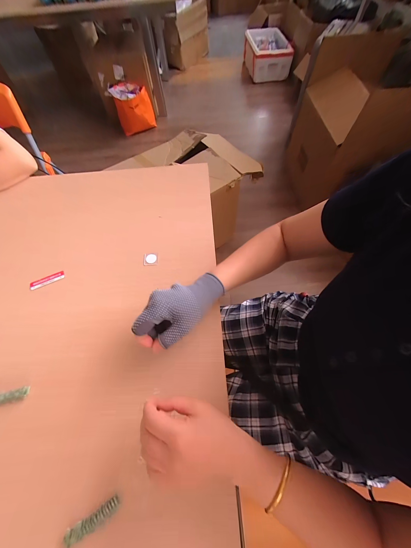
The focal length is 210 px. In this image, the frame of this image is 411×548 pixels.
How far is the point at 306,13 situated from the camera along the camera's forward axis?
1.630 meters

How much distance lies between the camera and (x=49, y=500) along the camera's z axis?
288 mm

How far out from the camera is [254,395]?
0.484 metres

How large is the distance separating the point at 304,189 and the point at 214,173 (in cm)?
74.0

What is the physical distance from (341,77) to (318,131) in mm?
239

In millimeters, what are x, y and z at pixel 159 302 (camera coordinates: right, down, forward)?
(-65, 40, 295)

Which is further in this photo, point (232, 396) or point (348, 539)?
point (232, 396)

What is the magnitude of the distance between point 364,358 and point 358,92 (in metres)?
1.490

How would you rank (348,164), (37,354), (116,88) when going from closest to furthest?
(37,354) → (348,164) → (116,88)

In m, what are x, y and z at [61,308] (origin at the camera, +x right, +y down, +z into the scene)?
(-0.284, 0.068, 0.417)

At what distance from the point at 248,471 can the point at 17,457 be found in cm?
33.7

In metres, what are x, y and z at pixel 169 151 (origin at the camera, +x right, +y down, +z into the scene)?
(-0.175, -0.602, 1.033)

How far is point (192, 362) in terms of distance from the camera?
36.3cm

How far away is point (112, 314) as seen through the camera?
405 mm

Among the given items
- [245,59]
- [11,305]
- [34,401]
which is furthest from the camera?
[245,59]

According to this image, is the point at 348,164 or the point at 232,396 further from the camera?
the point at 348,164

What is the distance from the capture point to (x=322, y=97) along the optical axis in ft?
3.591

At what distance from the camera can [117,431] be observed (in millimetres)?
320

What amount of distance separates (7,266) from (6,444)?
34.8 centimetres

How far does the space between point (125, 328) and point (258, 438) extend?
35.7 centimetres

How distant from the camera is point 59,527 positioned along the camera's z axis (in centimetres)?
27.3

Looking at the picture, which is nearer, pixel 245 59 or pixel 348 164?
pixel 348 164

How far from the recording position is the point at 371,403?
347 millimetres
